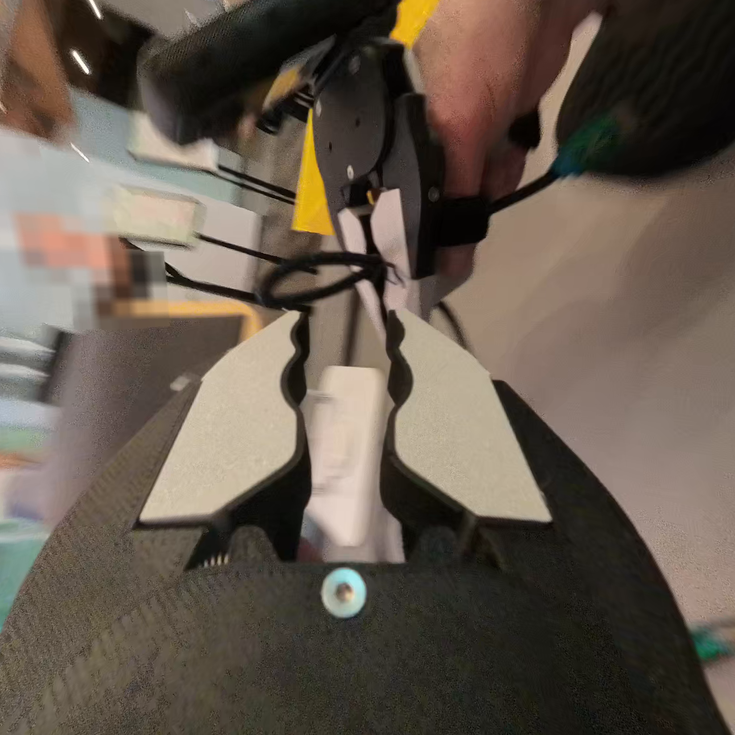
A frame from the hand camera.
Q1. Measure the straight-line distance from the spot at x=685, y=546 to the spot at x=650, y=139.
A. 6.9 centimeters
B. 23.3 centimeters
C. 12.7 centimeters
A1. B.

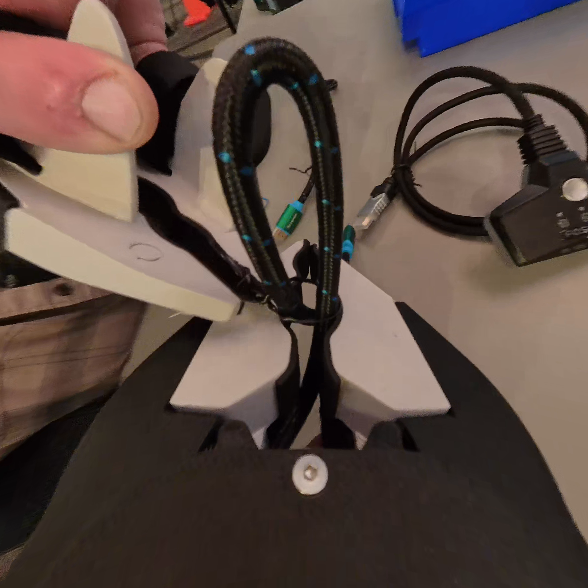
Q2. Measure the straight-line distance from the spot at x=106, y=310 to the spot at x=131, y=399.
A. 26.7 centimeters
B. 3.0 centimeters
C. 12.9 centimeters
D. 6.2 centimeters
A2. A.

